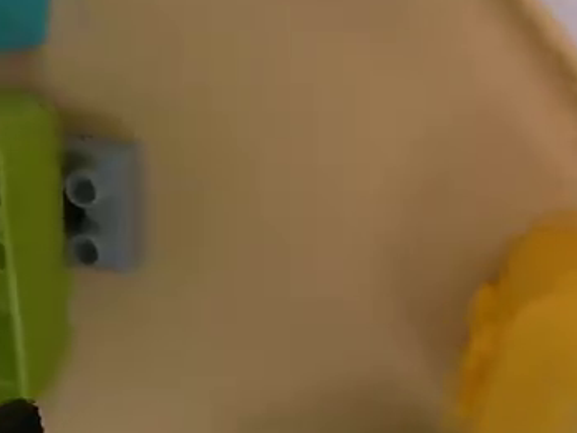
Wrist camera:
### Say the depth of the point at <259, 123>. (in centimetres) Reply in plain English.
15.6 cm, roughly.

### please estimate depth for the spot at pixel <528, 151>
(in centimetres) Reply in plain English.
Roughly 14.0 cm from the viewpoint.

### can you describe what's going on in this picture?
it's a blurry close-up of a tan surface with a few colourful things around the edges. there's a bright green object and a small grey block with round studs on the left, a bit of teal in the top left corner, and a rounded yellow object on the right. a small dark shape pokes in at the bottom left.

### Which sits further from the lens, the spot at pixel <564, 422> or the spot at pixel <198, 63>? Reply in plain English.
The spot at pixel <198, 63>.

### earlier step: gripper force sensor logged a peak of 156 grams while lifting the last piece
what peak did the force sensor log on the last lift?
it logged a peak of 156 grams.

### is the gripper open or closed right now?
can't tell from this view, since there's only a small dark shape in the bottom left corner and no clear pair of fingers.

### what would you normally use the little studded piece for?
it looks like a toy building block, so it's for snapping together with other blocks to build things.

